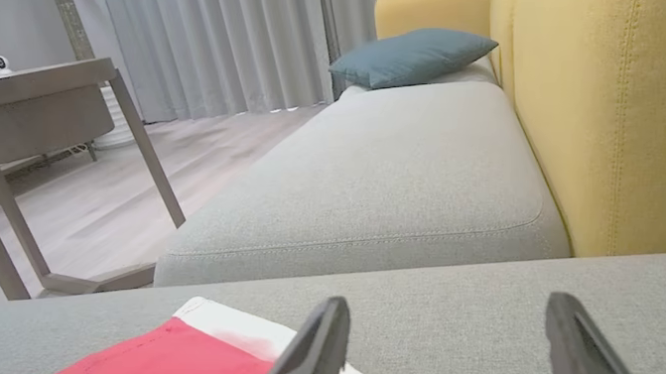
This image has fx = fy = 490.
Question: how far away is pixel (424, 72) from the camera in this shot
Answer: I'd say 167.5 centimetres.

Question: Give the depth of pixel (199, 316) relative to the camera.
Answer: Depth: 37.5 centimetres.

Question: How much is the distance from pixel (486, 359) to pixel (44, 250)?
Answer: Around 195.2 centimetres, point to point.

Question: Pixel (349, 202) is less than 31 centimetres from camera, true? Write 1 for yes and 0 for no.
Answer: 0

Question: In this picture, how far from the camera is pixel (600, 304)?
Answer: I'd estimate 31.1 centimetres.

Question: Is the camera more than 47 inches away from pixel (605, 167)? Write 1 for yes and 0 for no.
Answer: 0

